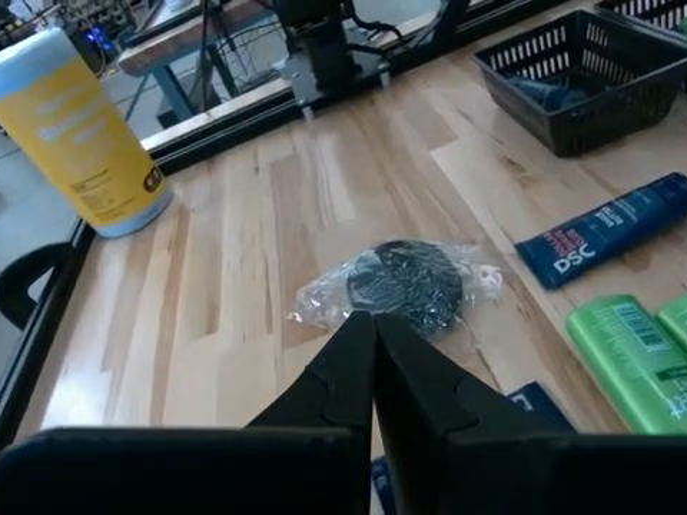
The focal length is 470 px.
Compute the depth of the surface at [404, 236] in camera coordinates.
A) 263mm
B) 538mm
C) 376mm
C
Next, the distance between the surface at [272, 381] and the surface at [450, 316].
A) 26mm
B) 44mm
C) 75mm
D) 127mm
D
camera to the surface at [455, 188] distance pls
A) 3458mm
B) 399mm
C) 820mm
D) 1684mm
B
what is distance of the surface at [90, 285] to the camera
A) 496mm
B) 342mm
A
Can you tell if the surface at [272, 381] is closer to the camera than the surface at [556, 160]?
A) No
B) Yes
B
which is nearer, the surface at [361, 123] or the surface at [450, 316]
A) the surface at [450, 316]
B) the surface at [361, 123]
A
